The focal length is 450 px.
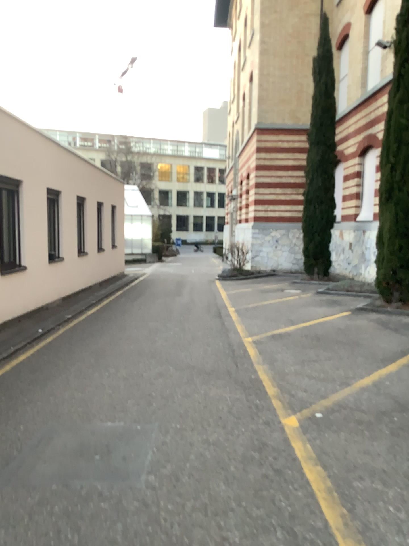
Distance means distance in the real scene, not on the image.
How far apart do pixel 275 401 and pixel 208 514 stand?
1817mm

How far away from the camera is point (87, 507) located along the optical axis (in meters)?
2.71

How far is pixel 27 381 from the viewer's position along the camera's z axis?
486 cm

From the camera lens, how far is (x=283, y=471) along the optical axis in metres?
3.12

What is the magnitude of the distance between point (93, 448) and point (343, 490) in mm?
1860

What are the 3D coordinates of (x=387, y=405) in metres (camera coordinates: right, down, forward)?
(1.75, 1.31, 4.25)

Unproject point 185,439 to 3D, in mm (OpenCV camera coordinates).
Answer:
(-150, 1406, 3645)

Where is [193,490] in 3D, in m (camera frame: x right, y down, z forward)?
(-0.06, 1.46, 2.91)

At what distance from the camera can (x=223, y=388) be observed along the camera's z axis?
187 inches

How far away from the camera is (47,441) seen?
360 cm

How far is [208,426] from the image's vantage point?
12.7 feet

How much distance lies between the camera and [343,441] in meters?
3.56

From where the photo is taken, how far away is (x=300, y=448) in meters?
3.45

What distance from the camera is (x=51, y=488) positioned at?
9.57ft
